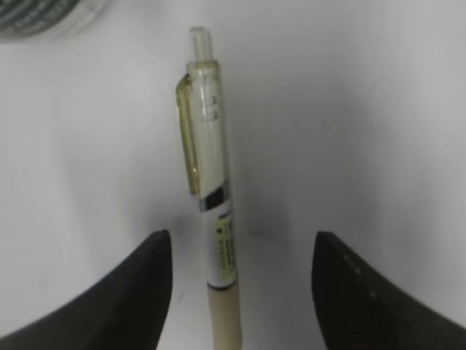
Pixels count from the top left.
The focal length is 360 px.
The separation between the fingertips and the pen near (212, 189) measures 25mm.
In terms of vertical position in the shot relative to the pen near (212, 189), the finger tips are further down.
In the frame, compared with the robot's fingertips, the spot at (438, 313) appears lower.
